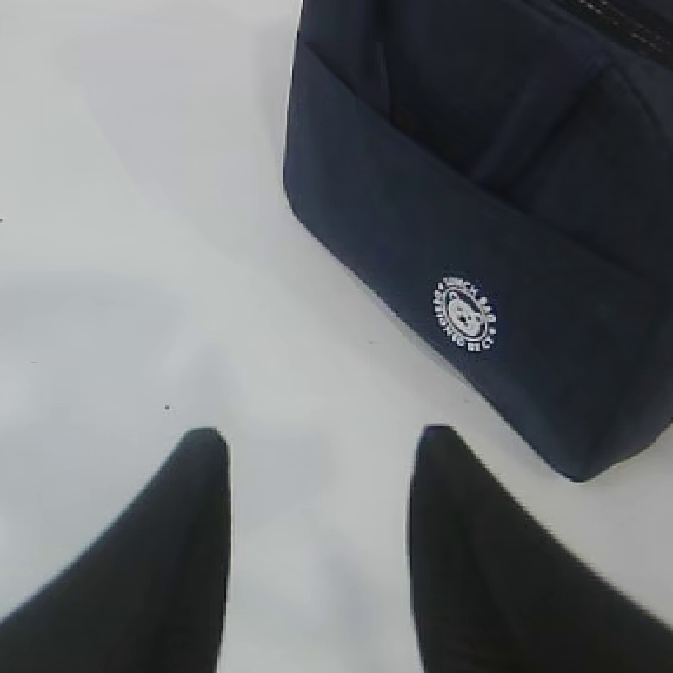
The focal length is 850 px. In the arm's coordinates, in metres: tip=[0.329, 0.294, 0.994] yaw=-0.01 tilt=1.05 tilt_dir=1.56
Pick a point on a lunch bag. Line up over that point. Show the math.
Lunch bag: pixel (564, 169)
Spot straight below the gripper: below the image
Error right in the image ≈ 0.088 m
Error up in the image ≈ 0.166 m
Image right, in the arm's axes = (cos(yaw), sin(yaw)) = (cos(-0.01), sin(-0.01)) = (1.000, -0.010)
Image up, in the arm's axes = (-sin(yaw), cos(yaw)) = (0.010, 1.000)
Move = error right · image right + error up · image up = 0.088 · (1.000, -0.010) + 0.166 · (0.010, 1.000) = (0.090, 0.165) m
Target = tip + move = (0.329, 0.294) + (0.090, 0.165) = (0.419, 0.459) m
Distance to move = √(0.090² + 0.165²) = 0.188 m
Lined up to begin with (within 0.02 m)? 0.188 ≥ 0.02, so no
